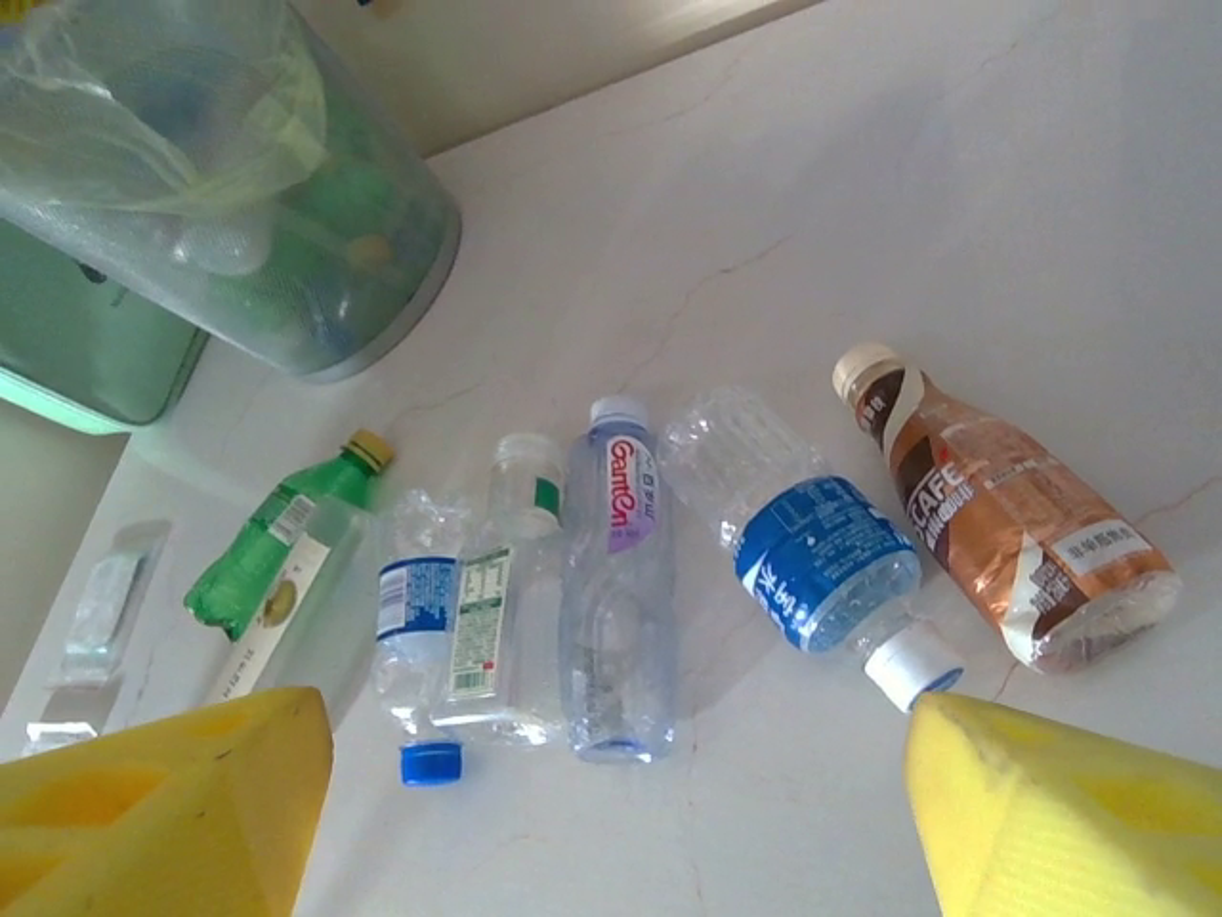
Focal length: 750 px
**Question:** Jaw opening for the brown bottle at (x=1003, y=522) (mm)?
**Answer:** 55

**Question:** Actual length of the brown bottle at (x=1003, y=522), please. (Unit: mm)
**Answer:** 165

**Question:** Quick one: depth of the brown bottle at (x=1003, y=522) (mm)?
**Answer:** 263

